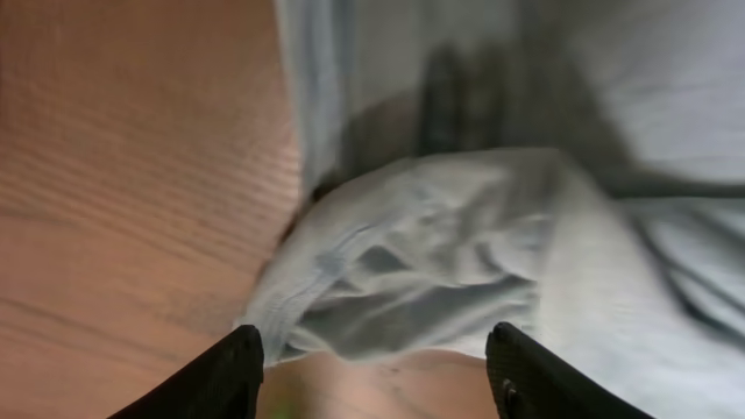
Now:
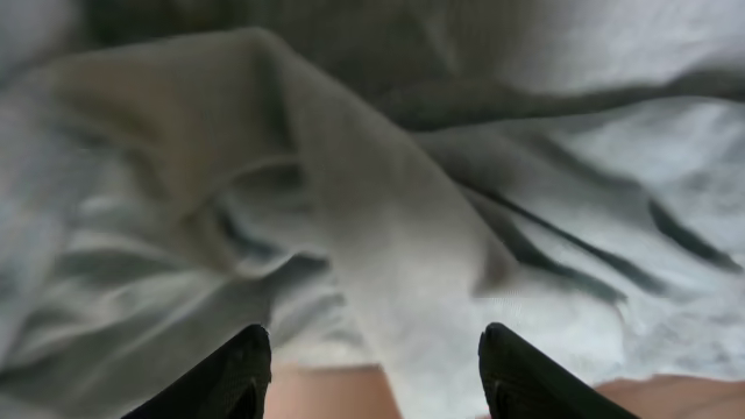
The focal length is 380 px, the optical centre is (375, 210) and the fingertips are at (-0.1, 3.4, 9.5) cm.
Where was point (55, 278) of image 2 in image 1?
[353, 263]
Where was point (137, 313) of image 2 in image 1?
[382, 291]
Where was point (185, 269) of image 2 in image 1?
[419, 271]
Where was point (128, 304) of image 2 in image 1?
[381, 285]
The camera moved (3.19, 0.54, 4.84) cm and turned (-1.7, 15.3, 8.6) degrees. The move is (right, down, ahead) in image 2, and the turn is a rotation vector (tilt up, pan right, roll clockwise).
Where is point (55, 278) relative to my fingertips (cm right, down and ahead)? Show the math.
Match in image 1: (353, 263)
Lens distortion: small
Corrected for the turn = (353, 263) rotated by (1.7, -15.3, -8.6) degrees = (256, 265)
Parallax in x = 256 - 55 = 201 px
Pixels from centre = 256 - 375 = -119 px
Depth = (focal length × move right - pixels from centre × move ahead) / parallax = (380 × 3.19 - (-119) × 4.84) / 201 = (1212.2 - (-575.96)) / 201 = 1788.16 / 201 = 8.9 cm
Right of the camera = (x - centre x) × depth / focal length = (55 - 375) × 8.9 / 380 = -7.5 cm
Down from the camera = (y - centre y) × depth / focal length = (278 - 210) × 8.9 / 380 = 1.6 cm
From the fingertips = (right, down, depth) - fingertips = (-7.5, 1.6, 8.9) - (-0.1, 3.4, 9.5) = (-7.4, -1.8, -0.6) cm
Between the fingers? no
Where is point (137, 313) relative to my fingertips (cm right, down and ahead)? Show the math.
Match in image 1: (382, 291)
Lens distortion: small
Corrected for the turn = (382, 291) rotated by (1.7, -15.3, -8.6) degrees = (291, 287)
Parallax in x = 291 - 137 = 154 px
Pixels from centre = 291 - 375 = -84 px
Depth = (focal length × move right - pixels from centre × move ahead) / parallax = (380 × 3.19 - (-84) × 4.84) / 154 = (1212.2 - (-406.56)) / 154 = 1618.76 / 154 = 10.5 cm
Right of the camera = (x - centre x) × depth / focal length = (137 - 375) × 10.5 / 380 = -6.6 cm
Down from the camera = (y - centre y) × depth / focal length = (313 - 210) × 10.5 / 380 = 2.8 cm
From the fingertips = (right, down, depth) - fingertips = (-6.6, 2.8, 10.5) - (-0.1, 3.4, 9.5) = (-6.5, -0.6, 1.0) cm
Between the fingers? no
